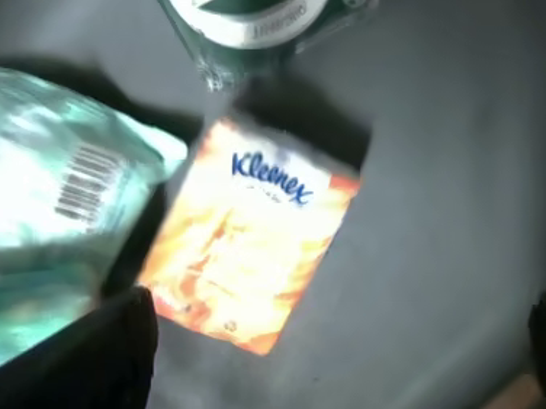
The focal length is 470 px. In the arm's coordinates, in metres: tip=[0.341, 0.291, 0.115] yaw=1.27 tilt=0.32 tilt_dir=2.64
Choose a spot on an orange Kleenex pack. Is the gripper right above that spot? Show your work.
Orange Kleenex pack: pixel (251, 235)
Where the gripper would land: (325, 223)
Error right in the image ≈ -0.024 m
Error up in the image ≈ -0.004 m
Image right, in the arm's axes = (cos(yaw), sin(yaw)) = (cos(1.27), sin(1.27)) = (0.296, 0.955)
Image up, in the arm's axes = (-sin(yaw), cos(yaw)) = (-0.955, 0.296)
Move = error right × image right + error up × image up = -0.024 × (0.296, 0.955) + (-0.004) × (-0.955, 0.296) = (-0.003, -0.024) m
Target = tip + move = (0.341, 0.291) + (-0.003, -0.024) = (0.338, 0.267) m
Distance to move = √((-0.003)² + (-0.024)²) = 0.024 m
Lined up (within 0.02 m)? 0.024 ≥ 0.02, so no
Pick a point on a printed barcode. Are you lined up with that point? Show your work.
Printed barcode: pixel (87, 182)
Where the gripper would land: (325, 223)
Error right in the image ≈ -0.078 m
Error up in the image ≈ 0.014 m
Image right, in the arm's axes = (cos(yaw), sin(yaw)) = (cos(1.27), sin(1.27)) = (0.296, 0.955)
Image up, in the arm's axes = (-sin(yaw), cos(yaw)) = (-0.955, 0.296)
Move = error right × image right + error up × image up = -0.078 × (0.296, 0.955) + 0.014 × (-0.955, 0.296) = (-0.036, -0.070) m
Target = tip + move = (0.341, 0.291) + (-0.036, -0.070) = (0.305, 0.221) m
Distance to move = √((-0.036)² + (-0.070)²) = 0.079 m
Lined up (within 0.02 m)? 0.079 ≥ 0.02, so no
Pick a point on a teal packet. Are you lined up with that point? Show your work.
Teal packet: pixel (10, 197)
Where the gripper would land: (325, 223)
Error right in the image ≈ -0.099 m
Error up in the image ≈ 0.009 m
Image right, in the arm's axes = (cos(yaw), sin(yaw)) = (cos(1.27), sin(1.27)) = (0.296, 0.955)
Image up, in the arm's axes = (-sin(yaw), cos(yaw)) = (-0.955, 0.296)
Move = error right × image right + error up × image up = -0.099 × (0.296, 0.955) + 0.009 × (-0.955, 0.296) = (-0.038, -0.092) m
Target = tip + move = (0.341, 0.291) + (-0.038, -0.092) = (0.303, 0.199) m
Distance to move = √((-0.038)² + (-0.092)²) = 0.100 m
Lined up (within 0.02 m)? 0.100 ≥ 0.02, so no
